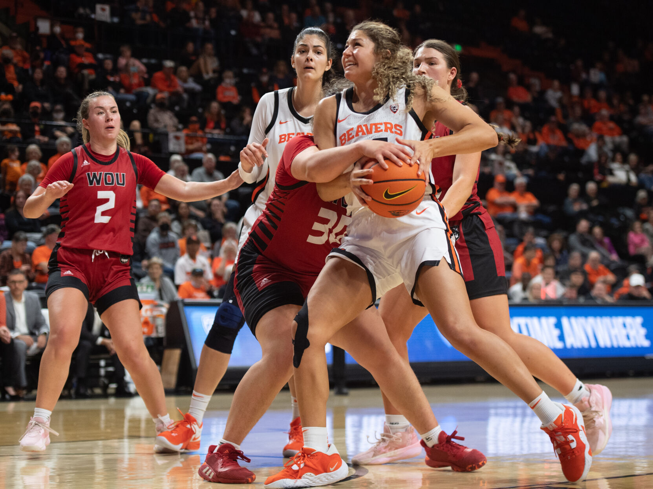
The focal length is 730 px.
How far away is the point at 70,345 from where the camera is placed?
13.3 ft

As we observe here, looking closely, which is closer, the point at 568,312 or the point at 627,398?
the point at 627,398

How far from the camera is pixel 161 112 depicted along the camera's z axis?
1297 cm

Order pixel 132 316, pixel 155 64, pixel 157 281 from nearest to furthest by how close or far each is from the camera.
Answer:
pixel 132 316, pixel 157 281, pixel 155 64

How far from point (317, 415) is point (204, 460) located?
3.26ft

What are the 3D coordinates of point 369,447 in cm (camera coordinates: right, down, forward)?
(25, 119, 427)

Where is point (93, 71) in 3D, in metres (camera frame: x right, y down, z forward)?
(-4.14, -3.07, 12.88)

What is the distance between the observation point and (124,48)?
1341cm

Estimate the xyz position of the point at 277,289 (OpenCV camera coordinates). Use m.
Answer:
(-0.23, 0.21, 3.37)

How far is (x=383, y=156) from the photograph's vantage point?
2949 mm

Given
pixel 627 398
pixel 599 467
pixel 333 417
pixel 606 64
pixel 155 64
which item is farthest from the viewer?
pixel 606 64

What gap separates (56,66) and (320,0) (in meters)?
7.95

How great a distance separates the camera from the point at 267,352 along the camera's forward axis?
325 cm

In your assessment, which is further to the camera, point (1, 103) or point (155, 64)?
point (155, 64)

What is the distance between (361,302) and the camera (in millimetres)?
3195

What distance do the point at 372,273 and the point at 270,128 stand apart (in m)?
1.47

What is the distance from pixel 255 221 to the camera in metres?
3.74

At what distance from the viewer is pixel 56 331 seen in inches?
159

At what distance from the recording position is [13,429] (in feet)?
17.3

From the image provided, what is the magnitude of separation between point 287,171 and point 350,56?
0.59 metres

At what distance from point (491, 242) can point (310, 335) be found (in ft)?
4.30

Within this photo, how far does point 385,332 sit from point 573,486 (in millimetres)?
1050

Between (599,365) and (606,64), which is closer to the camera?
(599,365)
